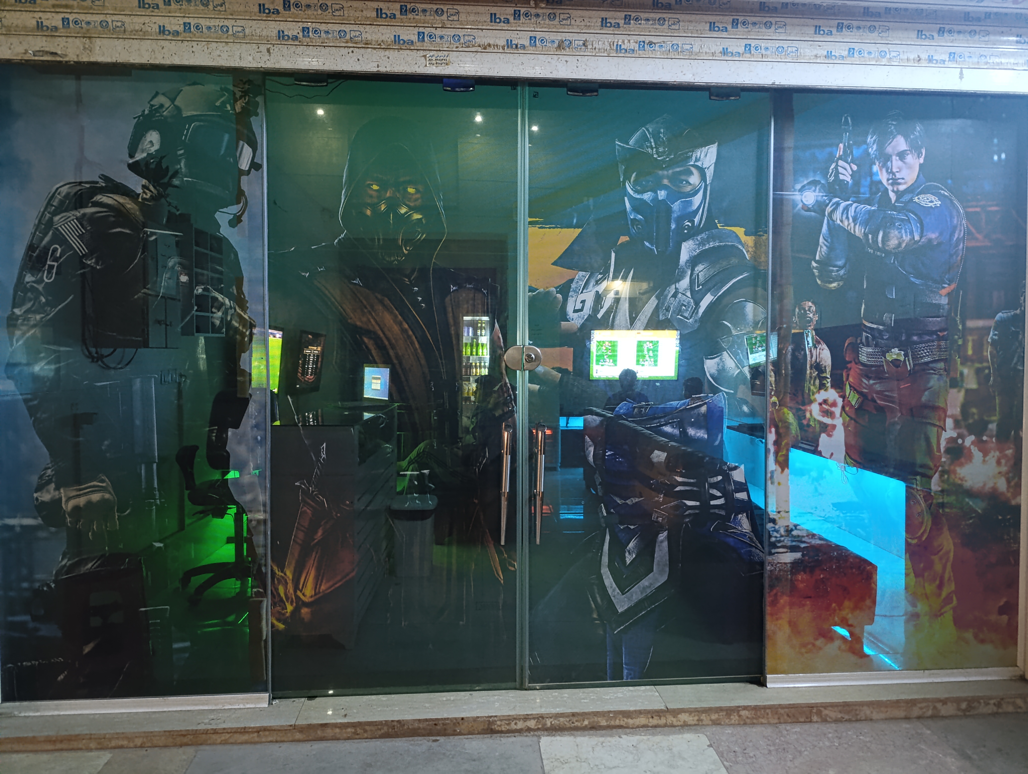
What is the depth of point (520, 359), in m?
2.64
